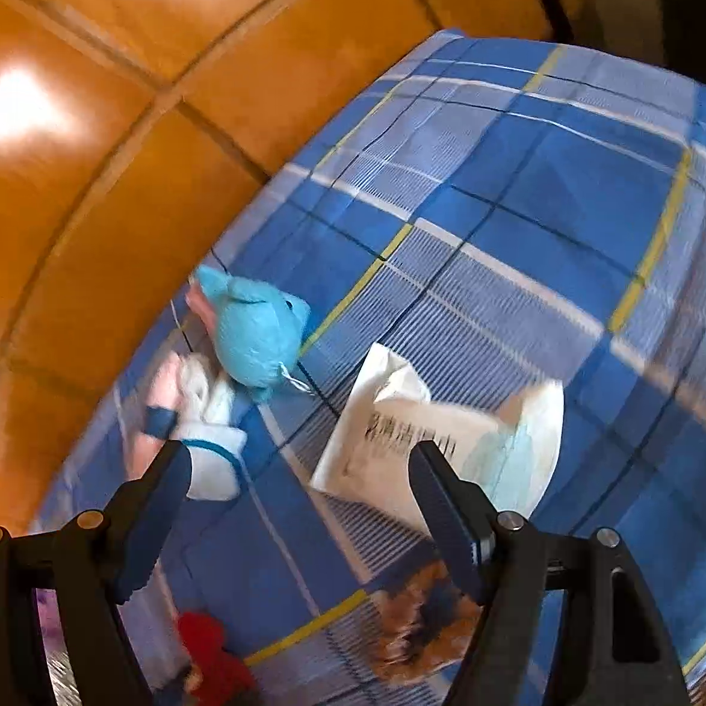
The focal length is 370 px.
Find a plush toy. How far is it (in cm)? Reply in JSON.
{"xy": [254, 324], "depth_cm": 21.8}
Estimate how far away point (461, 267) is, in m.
0.205
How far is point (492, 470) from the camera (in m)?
0.118
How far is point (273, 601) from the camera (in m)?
0.185
